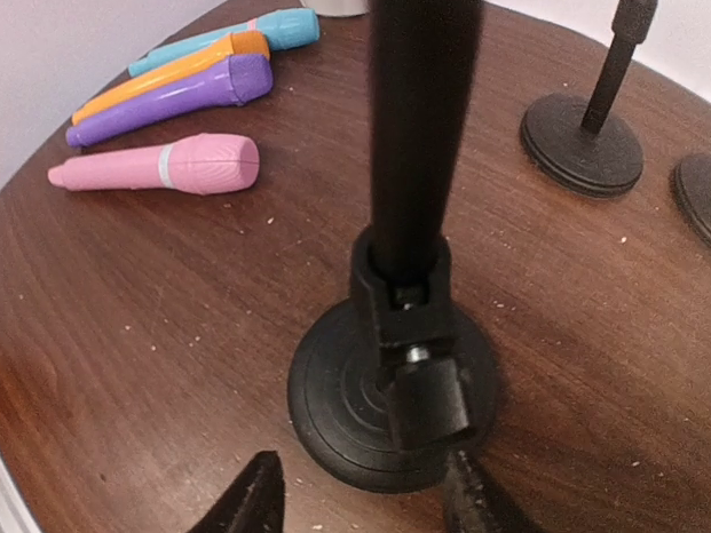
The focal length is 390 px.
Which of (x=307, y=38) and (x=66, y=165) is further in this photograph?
(x=307, y=38)

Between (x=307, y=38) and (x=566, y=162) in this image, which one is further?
(x=307, y=38)

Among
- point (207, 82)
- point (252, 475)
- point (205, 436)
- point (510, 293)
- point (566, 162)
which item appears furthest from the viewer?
point (207, 82)

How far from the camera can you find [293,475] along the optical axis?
18.5 centimetres

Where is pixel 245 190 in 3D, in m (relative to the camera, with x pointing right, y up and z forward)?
(-0.082, 0.057, 0.280)

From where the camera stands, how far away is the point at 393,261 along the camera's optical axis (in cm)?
6.2

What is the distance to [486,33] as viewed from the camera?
0.364 metres

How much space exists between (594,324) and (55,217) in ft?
1.492

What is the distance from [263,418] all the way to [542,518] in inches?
6.42

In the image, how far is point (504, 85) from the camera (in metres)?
0.316

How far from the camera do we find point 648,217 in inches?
9.31

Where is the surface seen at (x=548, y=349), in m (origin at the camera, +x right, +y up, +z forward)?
(0.112, -0.048, 0.203)

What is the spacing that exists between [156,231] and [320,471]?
20.9 centimetres

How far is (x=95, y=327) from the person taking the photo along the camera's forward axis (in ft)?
0.778

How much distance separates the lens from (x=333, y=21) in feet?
1.312

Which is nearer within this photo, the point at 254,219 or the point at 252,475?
the point at 252,475

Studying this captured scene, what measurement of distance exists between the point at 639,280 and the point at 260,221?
0.267m

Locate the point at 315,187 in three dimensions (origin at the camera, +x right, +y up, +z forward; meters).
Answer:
(-0.029, 0.057, 0.274)

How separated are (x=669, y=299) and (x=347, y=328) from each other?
0.721 ft

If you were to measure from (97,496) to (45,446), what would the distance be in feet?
0.206

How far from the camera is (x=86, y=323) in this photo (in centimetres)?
24.0

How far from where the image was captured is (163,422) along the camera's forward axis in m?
0.203

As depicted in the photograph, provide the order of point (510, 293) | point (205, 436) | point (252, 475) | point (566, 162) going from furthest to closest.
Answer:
point (566, 162)
point (510, 293)
point (205, 436)
point (252, 475)
